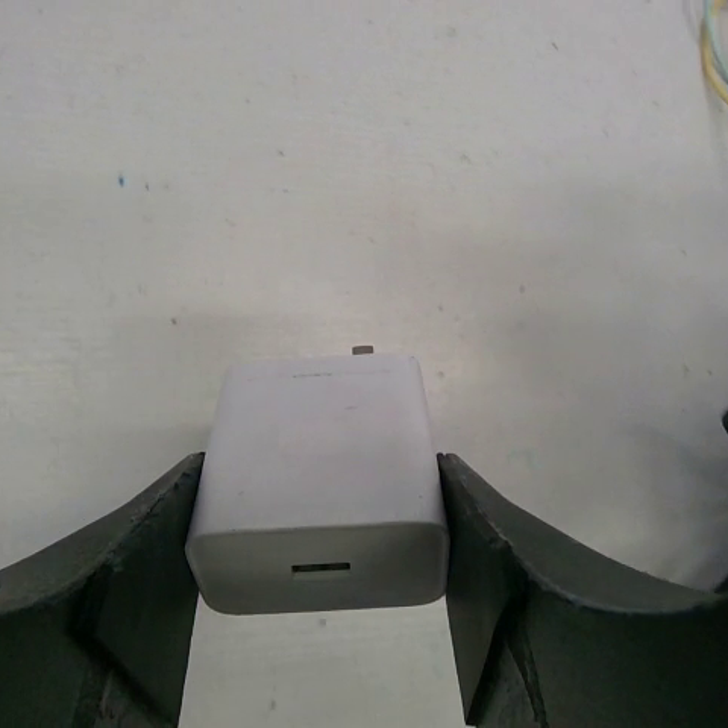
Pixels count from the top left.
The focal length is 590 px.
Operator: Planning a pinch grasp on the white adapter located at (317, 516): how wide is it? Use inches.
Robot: I'd put it at 2.0 inches.
